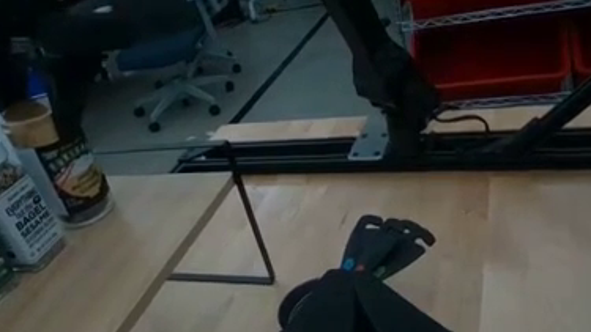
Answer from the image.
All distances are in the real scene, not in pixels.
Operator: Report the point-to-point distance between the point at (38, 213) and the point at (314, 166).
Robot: 41.6 cm.
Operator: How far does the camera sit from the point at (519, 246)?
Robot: 53.6 cm.
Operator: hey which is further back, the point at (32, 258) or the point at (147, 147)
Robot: The point at (147, 147).
